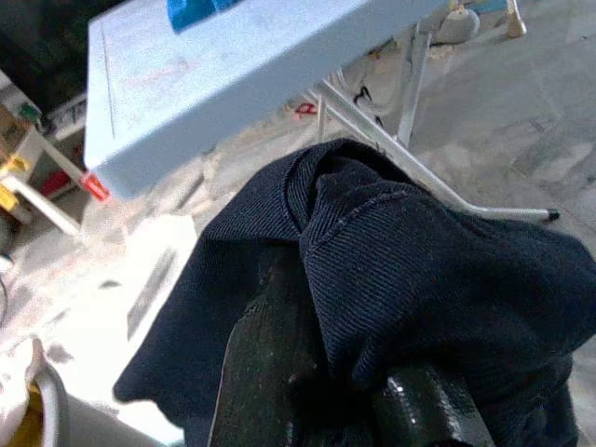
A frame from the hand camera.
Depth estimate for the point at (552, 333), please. Somewhere near 0.075 metres.
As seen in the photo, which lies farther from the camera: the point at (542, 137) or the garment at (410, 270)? The point at (542, 137).
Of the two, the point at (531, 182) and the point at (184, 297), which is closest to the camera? The nearer one is the point at (184, 297).
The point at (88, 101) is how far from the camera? 0.471 metres from the camera.
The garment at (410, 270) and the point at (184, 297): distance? Around 0.071 metres.
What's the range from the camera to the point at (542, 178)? Looks like 1.042 metres.
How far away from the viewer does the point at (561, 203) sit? 0.972 metres.
